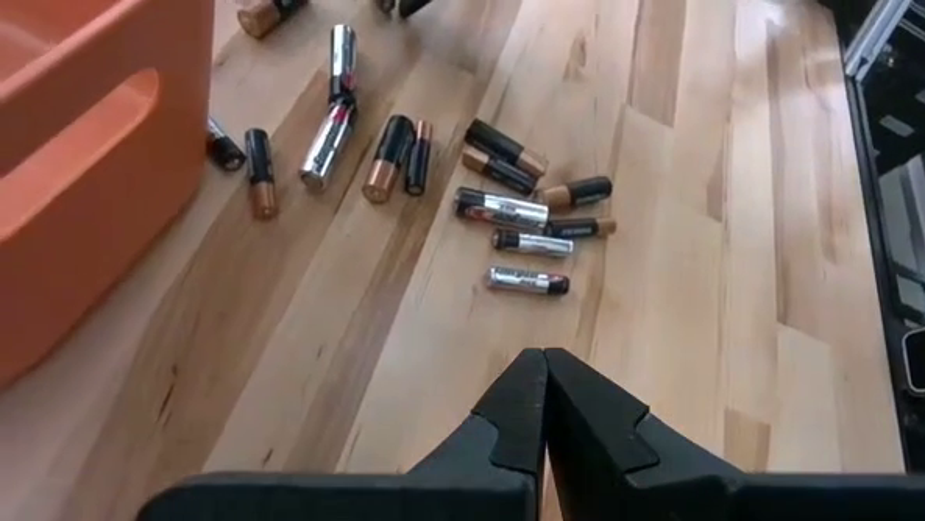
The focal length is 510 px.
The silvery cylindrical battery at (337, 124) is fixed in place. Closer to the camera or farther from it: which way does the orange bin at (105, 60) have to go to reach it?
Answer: Farther
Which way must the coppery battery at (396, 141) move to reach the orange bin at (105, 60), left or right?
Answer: Left
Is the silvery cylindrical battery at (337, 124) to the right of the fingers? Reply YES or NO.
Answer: NO
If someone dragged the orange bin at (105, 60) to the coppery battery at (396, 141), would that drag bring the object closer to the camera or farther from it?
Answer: Farther
